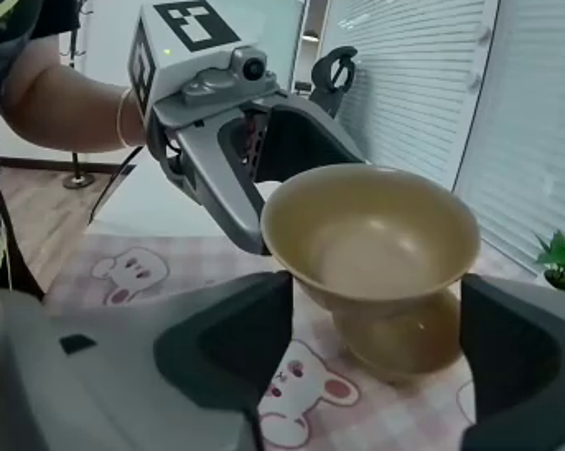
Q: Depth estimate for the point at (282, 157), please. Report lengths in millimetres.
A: 228 millimetres.
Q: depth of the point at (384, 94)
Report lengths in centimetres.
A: 62.3 centimetres.
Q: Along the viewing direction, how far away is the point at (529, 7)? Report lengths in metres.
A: 0.161 metres.
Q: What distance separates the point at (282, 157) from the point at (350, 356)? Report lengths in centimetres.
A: 18.8 centimetres.
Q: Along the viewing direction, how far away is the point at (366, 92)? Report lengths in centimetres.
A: 72.7 centimetres.
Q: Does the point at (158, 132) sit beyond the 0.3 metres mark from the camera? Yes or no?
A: No.
